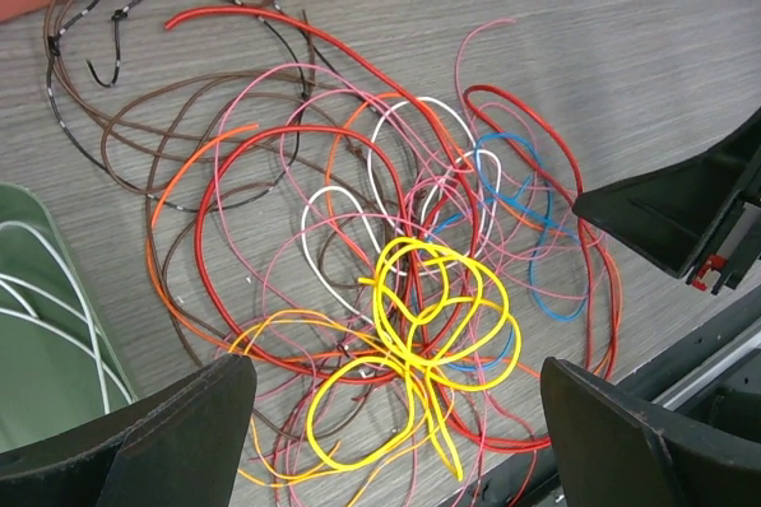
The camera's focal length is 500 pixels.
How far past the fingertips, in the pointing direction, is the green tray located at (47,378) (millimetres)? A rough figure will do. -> 35 mm
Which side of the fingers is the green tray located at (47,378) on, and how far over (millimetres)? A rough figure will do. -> 154 mm to the left
